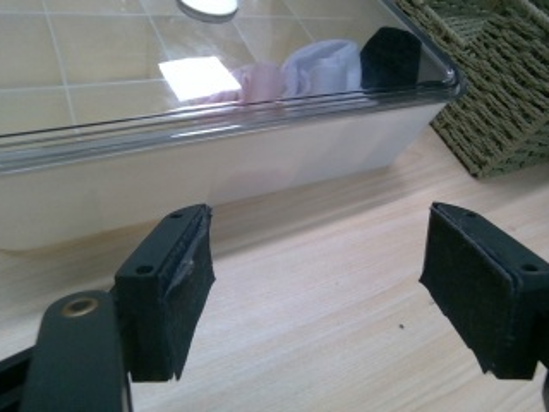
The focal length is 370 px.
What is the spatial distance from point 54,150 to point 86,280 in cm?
7.5

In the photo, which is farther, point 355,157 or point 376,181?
point 376,181

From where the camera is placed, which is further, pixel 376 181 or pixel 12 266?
pixel 376 181

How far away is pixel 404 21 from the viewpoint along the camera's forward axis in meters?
0.274

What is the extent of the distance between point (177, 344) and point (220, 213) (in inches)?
6.05

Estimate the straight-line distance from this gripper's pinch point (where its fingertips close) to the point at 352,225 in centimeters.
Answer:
14.4

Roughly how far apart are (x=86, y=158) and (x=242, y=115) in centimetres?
6.9

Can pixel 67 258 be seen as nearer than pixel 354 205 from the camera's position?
Yes

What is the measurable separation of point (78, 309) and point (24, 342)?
5.05 inches

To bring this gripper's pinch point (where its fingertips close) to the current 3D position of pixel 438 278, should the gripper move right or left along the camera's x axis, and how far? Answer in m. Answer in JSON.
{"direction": "right", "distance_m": 0.029}

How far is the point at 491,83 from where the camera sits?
28.9 cm

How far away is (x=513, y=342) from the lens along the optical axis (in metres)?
0.069

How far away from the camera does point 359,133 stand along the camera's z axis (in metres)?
0.223

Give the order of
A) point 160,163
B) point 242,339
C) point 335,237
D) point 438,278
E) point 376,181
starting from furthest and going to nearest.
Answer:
point 376,181, point 335,237, point 242,339, point 160,163, point 438,278

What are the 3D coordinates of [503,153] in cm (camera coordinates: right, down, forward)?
(18.4, -4.2, 29.2)

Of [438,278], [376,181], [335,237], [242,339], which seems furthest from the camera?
[376,181]

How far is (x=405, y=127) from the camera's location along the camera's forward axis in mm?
245

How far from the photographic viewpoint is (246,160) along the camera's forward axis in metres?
0.198

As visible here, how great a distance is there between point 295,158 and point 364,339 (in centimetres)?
11.0

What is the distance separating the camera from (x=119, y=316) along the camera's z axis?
7.0cm

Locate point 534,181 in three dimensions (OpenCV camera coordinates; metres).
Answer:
(0.246, -0.024, 0.343)

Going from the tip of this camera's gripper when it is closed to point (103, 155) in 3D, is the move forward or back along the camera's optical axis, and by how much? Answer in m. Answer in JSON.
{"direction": "forward", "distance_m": 0.034}

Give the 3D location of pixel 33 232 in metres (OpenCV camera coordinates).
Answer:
(-0.113, 0.012, 0.176)

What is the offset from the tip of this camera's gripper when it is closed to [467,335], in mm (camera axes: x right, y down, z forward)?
(30, 21, -32)

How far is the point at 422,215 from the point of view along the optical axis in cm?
27.5

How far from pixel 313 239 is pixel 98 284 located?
124 millimetres

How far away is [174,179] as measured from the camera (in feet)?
0.607
